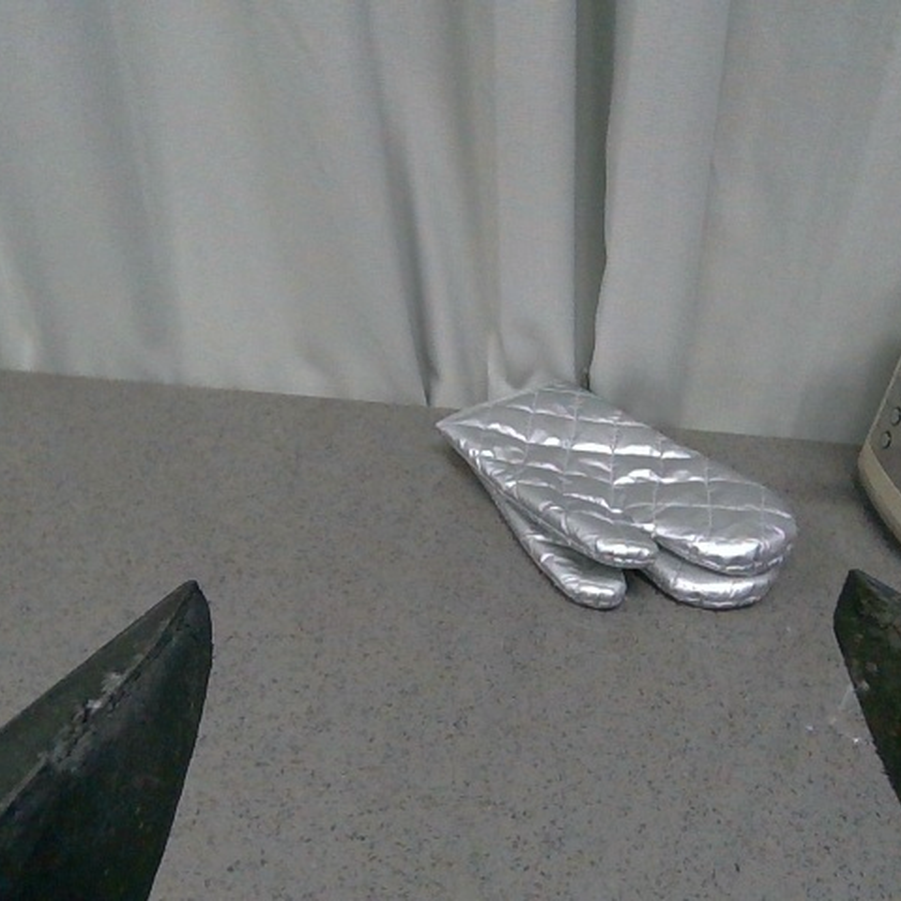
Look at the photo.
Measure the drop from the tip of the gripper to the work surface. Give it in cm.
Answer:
roughly 28 centimeters
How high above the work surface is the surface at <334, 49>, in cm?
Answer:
roughly 30 centimeters
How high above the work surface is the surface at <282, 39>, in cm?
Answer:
roughly 31 centimeters
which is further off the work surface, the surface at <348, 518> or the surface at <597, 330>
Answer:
the surface at <597, 330>
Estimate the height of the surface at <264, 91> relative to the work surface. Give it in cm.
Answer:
roughly 27 centimeters
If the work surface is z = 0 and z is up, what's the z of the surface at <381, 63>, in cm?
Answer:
roughly 30 centimeters
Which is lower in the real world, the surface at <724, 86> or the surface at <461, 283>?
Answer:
the surface at <461, 283>
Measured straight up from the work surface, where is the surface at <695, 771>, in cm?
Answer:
roughly 0 centimeters
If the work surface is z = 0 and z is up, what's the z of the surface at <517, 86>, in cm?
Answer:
roughly 28 centimeters
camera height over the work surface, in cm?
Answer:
roughly 35 centimeters
